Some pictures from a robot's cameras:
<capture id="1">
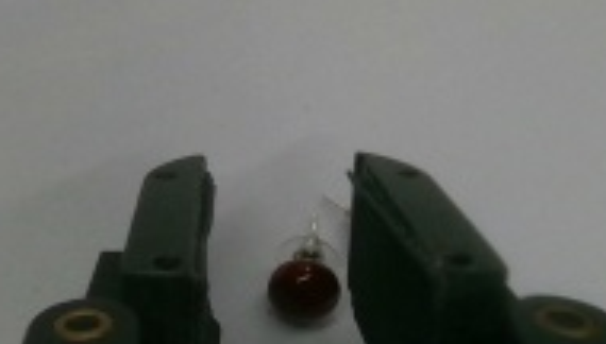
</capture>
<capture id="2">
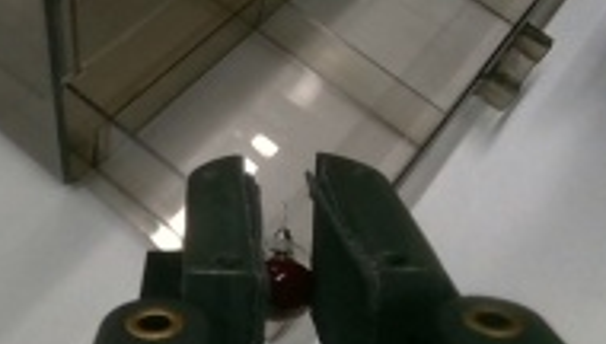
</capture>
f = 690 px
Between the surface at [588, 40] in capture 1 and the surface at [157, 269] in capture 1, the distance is 12.3 cm.
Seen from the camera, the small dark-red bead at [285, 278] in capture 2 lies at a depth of 9.1 cm.
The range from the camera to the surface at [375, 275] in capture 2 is 7.5 cm.
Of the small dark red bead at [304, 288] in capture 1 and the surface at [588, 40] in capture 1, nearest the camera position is the small dark red bead at [304, 288] in capture 1.
